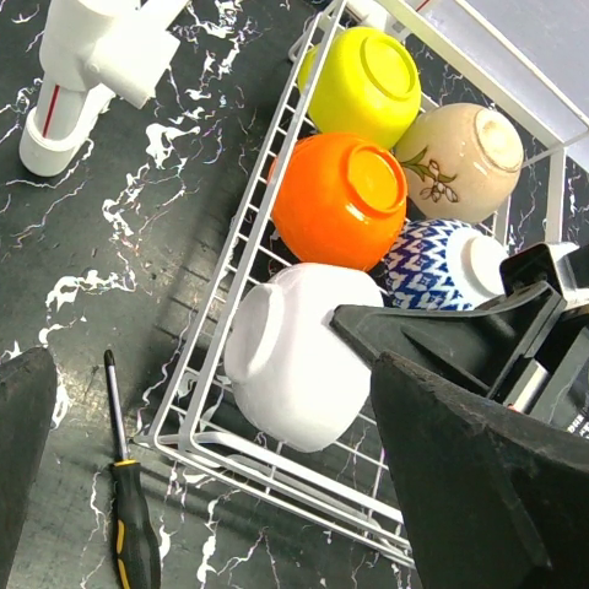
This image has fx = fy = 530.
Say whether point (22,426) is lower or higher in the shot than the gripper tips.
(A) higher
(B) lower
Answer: B
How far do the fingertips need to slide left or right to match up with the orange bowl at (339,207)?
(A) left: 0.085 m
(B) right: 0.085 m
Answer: B
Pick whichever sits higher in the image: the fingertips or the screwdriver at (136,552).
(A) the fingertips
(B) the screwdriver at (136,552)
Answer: A
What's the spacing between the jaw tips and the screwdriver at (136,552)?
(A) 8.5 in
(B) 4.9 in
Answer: A
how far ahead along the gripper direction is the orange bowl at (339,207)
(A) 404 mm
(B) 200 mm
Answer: B
